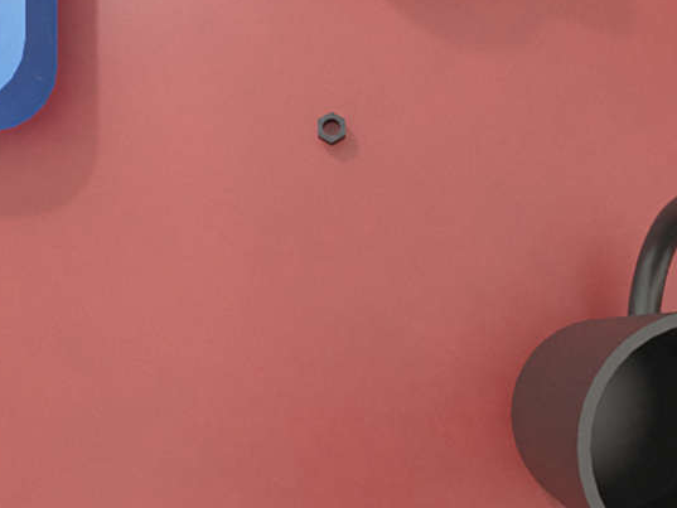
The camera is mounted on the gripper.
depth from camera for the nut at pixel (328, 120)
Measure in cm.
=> 25.6
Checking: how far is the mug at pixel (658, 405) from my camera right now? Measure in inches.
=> 9.4
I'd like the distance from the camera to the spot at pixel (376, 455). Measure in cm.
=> 24.5
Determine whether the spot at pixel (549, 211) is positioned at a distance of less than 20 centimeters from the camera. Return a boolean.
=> false
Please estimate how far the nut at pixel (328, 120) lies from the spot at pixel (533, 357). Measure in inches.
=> 4.2
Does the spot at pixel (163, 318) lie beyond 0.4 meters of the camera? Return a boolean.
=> false
